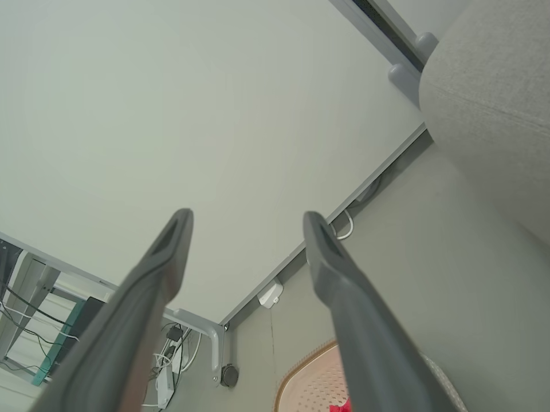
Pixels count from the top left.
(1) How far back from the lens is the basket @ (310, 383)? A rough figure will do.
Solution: That's 54 cm.
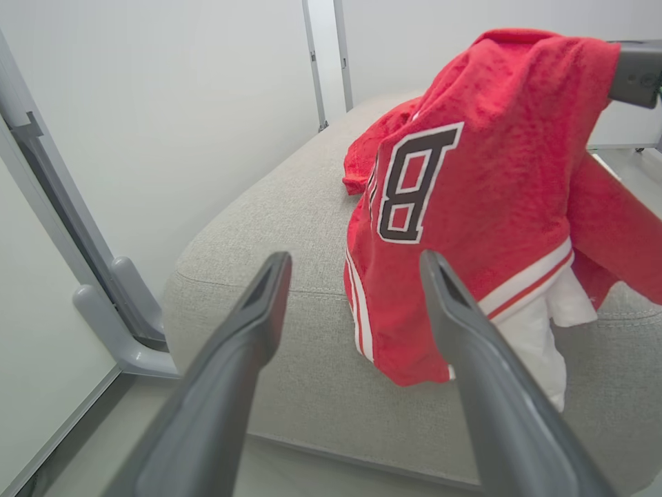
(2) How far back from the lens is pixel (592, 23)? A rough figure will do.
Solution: That's 93 cm.
